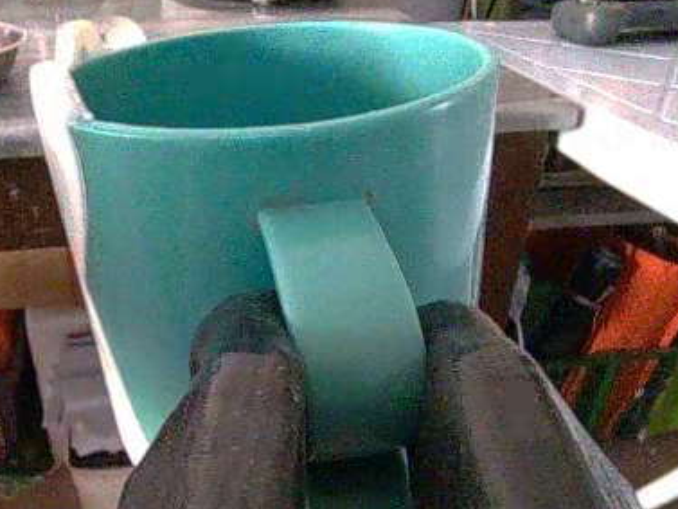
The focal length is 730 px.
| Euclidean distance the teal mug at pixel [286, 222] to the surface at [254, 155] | 0.01 meters. |
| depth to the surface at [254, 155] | 0.09 meters. |
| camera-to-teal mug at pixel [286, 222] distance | 0.09 meters. |
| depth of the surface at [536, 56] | 0.69 meters. |
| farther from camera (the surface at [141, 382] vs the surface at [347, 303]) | The surface at [141, 382]. |
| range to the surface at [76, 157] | 0.10 meters. |
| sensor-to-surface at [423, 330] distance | 0.09 meters. |
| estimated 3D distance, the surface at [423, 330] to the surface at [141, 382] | 0.05 meters. |
